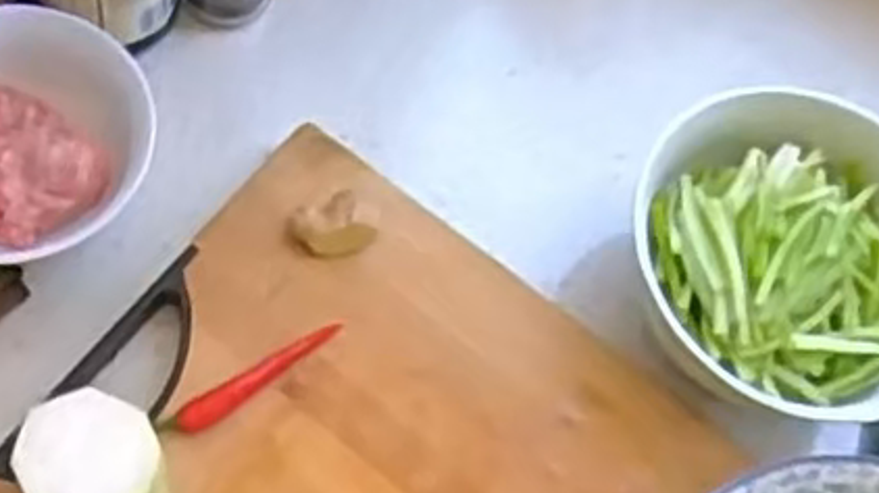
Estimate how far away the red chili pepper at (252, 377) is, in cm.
49.4
